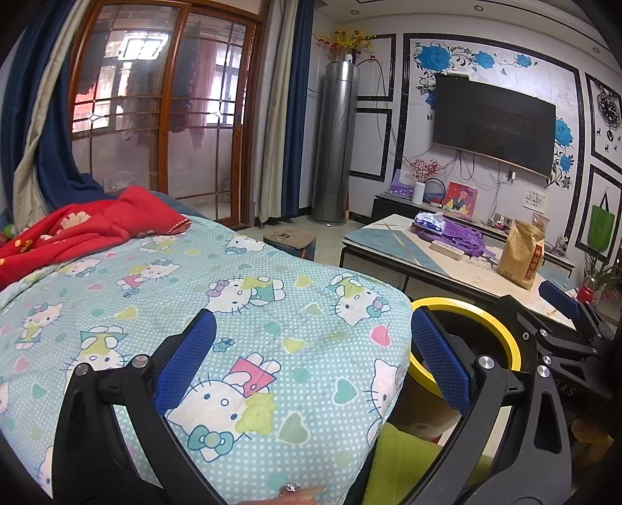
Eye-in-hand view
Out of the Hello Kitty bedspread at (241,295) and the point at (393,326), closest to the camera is the point at (393,326).
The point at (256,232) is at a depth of 2.15m.
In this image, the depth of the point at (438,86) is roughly 1.66m.
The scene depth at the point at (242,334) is 0.27m.
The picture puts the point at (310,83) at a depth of 2.11m.
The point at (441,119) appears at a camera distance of 1.77m.
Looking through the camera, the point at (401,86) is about 1.95m away.
